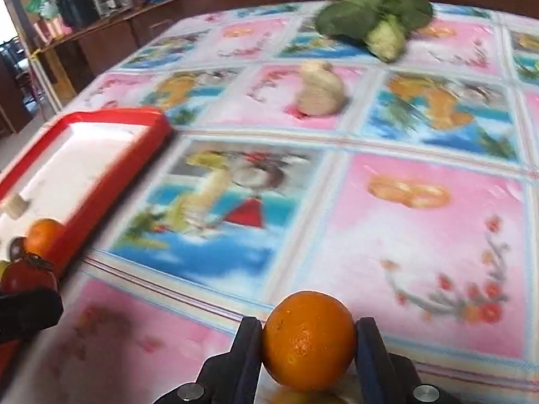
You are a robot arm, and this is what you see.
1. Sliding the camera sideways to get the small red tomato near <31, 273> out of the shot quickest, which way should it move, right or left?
right
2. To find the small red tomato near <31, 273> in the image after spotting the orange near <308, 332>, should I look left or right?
left
